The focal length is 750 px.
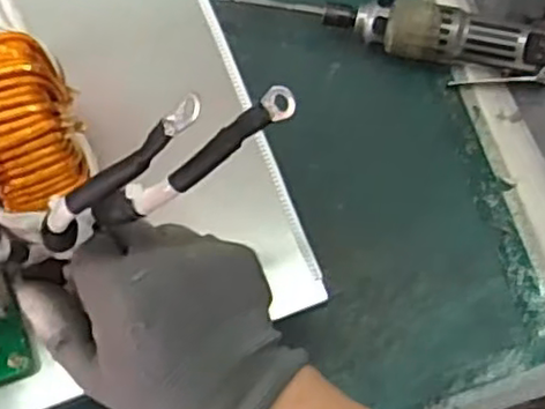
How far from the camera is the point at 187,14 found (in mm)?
460

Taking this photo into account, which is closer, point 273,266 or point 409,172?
point 273,266

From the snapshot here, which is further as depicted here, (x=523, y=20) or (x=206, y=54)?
(x=523, y=20)

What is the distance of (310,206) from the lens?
1.790ft

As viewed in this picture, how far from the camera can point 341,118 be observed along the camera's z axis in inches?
22.24

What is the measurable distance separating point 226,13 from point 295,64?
6.8cm

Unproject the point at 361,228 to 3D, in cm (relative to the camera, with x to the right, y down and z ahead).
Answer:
(6.5, 1.7, 53.8)

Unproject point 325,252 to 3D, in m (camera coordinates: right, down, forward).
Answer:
(0.038, 0.034, 0.532)

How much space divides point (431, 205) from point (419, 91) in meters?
0.09

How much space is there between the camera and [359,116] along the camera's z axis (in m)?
0.56

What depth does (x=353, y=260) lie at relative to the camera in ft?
1.74

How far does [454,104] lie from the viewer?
1.849 feet

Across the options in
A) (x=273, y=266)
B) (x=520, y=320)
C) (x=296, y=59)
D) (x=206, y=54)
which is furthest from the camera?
(x=296, y=59)

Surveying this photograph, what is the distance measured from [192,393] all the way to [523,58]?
1.155ft

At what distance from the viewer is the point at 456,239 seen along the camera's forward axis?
52.9cm

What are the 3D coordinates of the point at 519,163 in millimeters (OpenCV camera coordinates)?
(181, -30, 544)

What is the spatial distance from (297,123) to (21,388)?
267mm

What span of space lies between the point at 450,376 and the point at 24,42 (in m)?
0.34

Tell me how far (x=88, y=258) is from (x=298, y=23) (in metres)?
0.32

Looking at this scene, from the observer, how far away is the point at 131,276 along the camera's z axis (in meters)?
0.33

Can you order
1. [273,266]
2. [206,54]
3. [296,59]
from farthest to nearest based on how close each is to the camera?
[296,59] → [206,54] → [273,266]

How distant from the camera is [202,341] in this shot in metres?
0.33

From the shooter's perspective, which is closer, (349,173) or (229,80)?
(229,80)
